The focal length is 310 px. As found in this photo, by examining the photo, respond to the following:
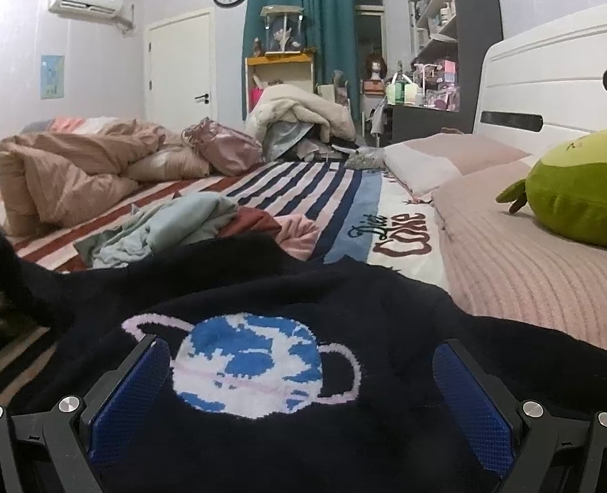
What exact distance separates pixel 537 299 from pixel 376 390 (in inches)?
6.88

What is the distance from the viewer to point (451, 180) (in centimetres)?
69.8

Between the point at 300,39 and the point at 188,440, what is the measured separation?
3090 mm

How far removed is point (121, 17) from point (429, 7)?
10.159ft

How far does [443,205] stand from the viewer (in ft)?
2.037

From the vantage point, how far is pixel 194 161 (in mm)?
1077

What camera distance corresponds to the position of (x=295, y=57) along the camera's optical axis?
8.216 feet

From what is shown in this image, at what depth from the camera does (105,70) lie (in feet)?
7.771

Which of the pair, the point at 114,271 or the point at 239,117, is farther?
the point at 239,117

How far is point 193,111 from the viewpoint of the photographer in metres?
3.070

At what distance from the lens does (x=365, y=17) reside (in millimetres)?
2504

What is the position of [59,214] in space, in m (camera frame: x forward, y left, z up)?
(0.611, 0.618, 0.084)

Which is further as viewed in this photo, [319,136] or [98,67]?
[98,67]

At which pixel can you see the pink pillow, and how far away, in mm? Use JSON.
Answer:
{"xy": [535, 281], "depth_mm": 247}

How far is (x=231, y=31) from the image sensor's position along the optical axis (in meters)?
2.661

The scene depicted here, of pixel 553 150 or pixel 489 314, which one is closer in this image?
pixel 489 314

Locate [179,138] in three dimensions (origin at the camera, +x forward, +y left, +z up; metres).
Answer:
(1.167, 0.512, 0.448)

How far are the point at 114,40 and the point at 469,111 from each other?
3.432 metres

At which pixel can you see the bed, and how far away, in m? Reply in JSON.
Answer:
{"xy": [306, 189], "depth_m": 0.932}
